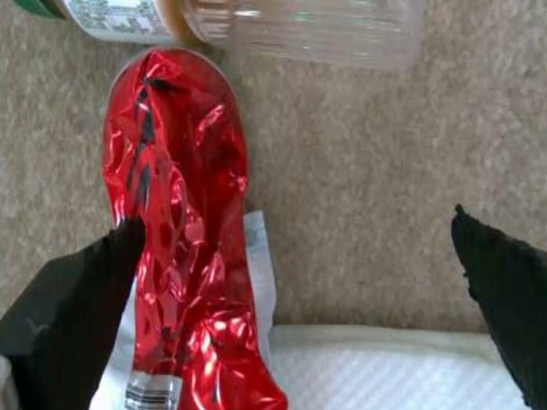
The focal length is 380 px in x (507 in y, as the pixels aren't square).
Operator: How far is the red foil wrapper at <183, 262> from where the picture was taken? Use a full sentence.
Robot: Looking through the camera, the red foil wrapper at <183, 262> is about 4.6 inches away.
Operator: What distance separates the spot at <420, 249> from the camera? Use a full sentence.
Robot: The camera is separated from the spot at <420, 249> by 5.8 inches.
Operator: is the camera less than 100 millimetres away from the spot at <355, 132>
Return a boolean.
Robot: false
